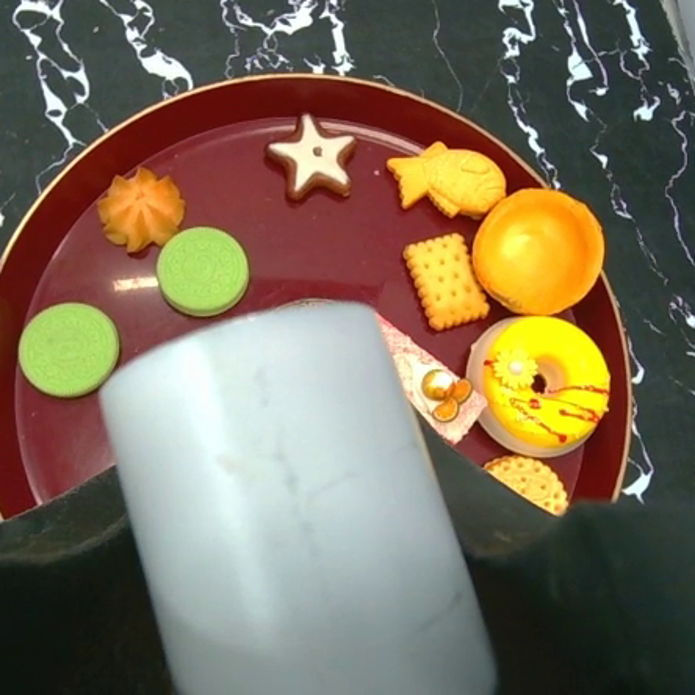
What's the lateral misalignment of the white mug relative to the jaws in centimetres? Format: JSON Use signs: + is right. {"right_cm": 0.4}
